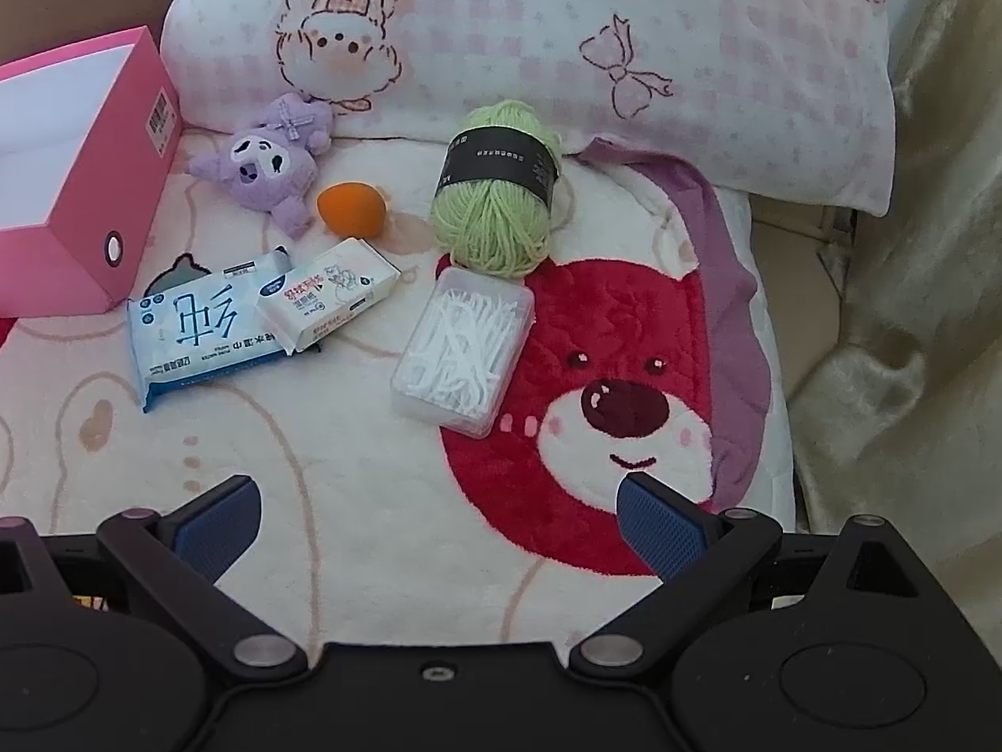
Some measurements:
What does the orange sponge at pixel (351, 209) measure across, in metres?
Best guess: 0.048 m.
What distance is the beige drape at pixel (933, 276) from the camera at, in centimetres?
About 43.9 cm from the camera.
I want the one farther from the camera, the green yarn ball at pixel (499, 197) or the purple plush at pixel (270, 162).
Probably the purple plush.
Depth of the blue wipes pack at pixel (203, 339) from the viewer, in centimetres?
Roughly 32.7 cm from the viewpoint.
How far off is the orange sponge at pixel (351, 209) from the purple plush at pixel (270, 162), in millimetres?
My estimate is 71 mm.
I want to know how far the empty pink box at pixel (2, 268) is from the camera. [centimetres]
30.2 cm or so.
